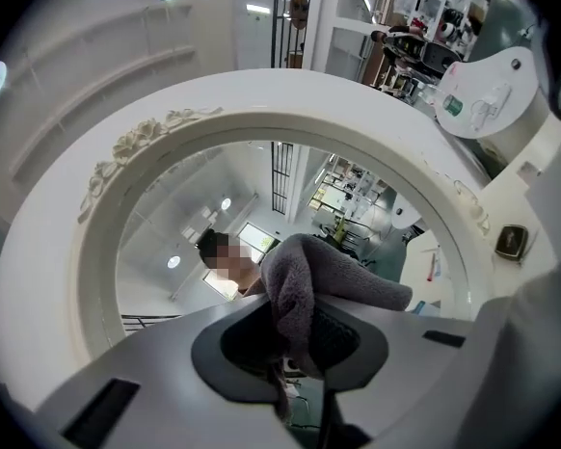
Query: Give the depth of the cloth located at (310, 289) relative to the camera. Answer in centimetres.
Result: I'd estimate 8.7 centimetres.
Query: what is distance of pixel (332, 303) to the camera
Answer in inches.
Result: It's about 3.2 inches away.
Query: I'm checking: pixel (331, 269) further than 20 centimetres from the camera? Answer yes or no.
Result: no
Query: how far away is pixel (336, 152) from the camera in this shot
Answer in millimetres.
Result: Approximately 255 millimetres.
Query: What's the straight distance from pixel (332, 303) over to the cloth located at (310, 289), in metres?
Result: I'd say 0.016 metres.
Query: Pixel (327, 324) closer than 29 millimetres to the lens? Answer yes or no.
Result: no
